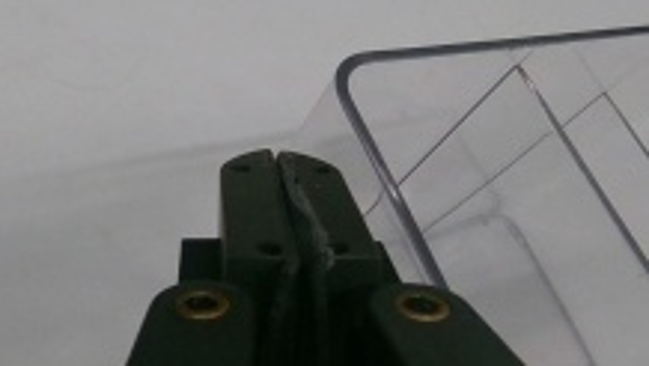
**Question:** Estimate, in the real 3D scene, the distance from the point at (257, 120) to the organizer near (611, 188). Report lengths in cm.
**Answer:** ~14.8 centimeters.

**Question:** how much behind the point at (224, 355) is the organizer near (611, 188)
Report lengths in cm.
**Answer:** ~20.8 centimeters.

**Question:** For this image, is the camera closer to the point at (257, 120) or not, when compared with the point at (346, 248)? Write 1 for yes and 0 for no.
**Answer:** 0

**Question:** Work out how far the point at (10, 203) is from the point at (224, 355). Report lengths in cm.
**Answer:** ~12.9 centimeters.

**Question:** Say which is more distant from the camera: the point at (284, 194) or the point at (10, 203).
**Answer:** The point at (10, 203).

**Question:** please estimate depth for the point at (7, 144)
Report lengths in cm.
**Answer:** ~17.7 centimeters.

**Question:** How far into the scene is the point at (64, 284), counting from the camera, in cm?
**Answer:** ~16.4 centimeters.

